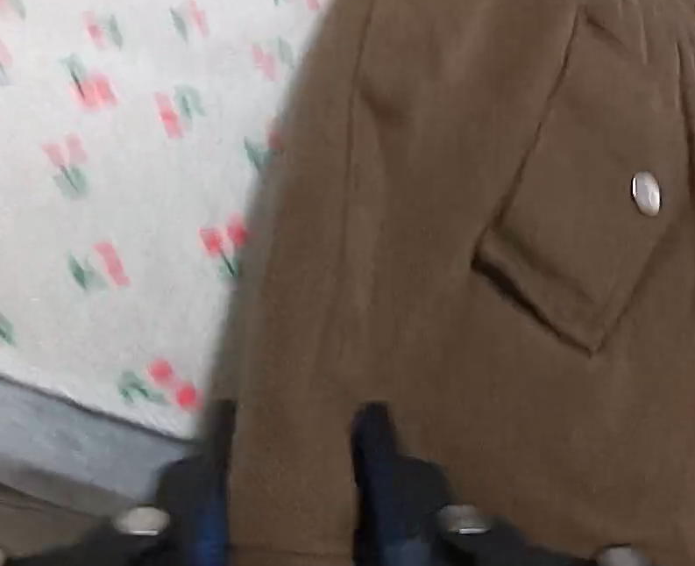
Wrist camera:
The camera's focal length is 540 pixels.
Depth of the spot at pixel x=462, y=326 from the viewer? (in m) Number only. 0.136
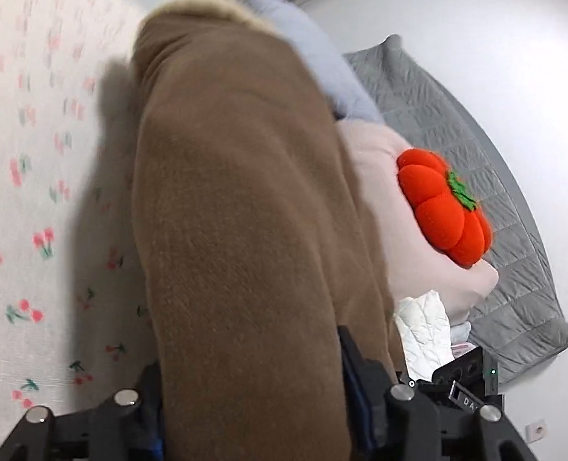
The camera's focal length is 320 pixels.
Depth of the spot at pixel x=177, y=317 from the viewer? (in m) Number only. 0.083
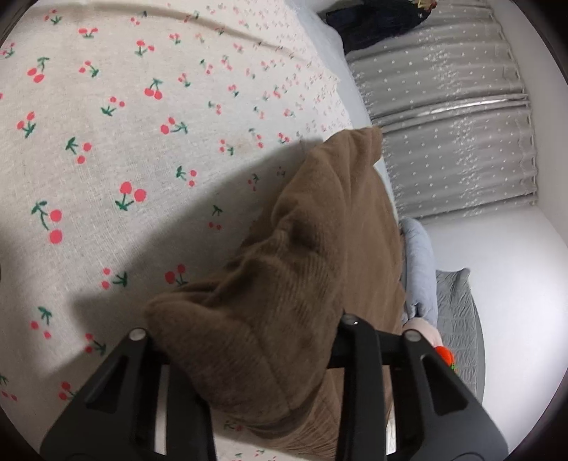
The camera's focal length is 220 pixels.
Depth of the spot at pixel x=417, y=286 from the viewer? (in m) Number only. 0.907
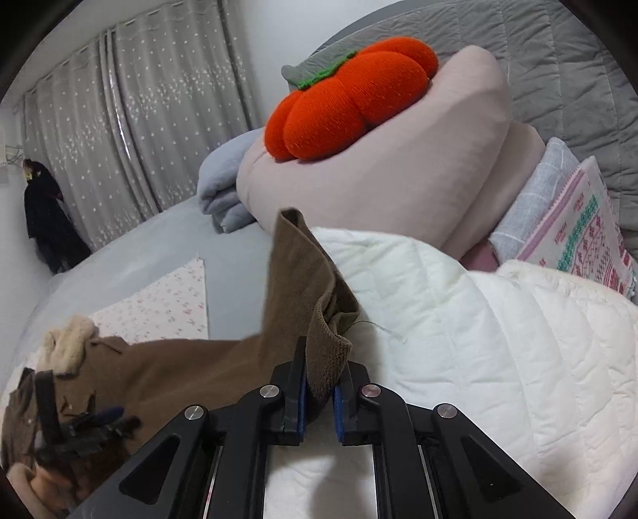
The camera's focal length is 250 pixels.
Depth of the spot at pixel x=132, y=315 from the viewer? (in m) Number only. 0.449
